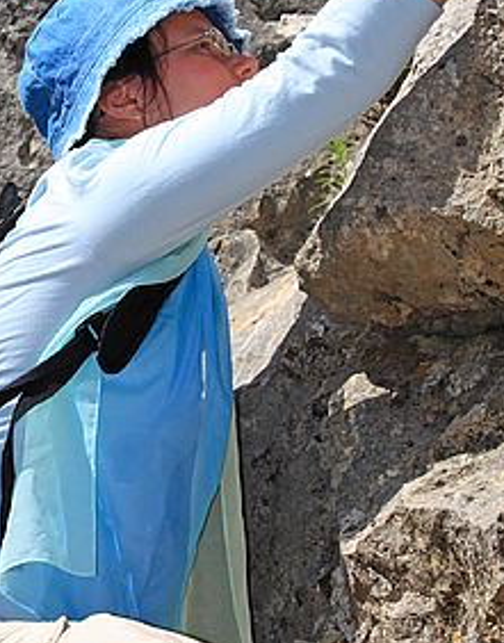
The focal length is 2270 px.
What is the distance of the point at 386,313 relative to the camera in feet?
18.1

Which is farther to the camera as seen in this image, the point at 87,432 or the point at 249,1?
the point at 249,1

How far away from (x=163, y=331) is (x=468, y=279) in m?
0.75

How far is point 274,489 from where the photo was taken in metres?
5.60

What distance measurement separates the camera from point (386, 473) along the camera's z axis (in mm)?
5343

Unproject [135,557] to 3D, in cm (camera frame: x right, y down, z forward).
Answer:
(-25, 51, 493)

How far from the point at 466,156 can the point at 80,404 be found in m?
1.05

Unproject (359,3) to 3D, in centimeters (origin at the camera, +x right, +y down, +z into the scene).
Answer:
(23, -68, 483)

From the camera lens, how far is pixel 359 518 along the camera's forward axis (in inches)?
210

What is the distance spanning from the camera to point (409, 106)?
5.23m

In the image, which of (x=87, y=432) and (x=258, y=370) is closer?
(x=87, y=432)

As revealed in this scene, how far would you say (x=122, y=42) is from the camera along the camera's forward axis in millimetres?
5094

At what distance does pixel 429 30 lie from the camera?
5331 mm

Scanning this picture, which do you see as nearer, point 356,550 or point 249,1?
point 356,550

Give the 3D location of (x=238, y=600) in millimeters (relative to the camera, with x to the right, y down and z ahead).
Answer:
(-31, 628, 5146)

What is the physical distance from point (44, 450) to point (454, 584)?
0.96 meters

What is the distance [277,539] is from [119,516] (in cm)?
76

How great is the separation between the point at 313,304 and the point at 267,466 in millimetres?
428

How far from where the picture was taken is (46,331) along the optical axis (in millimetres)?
4950

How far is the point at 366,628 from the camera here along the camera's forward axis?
5.25m

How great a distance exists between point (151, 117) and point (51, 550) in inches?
42.1
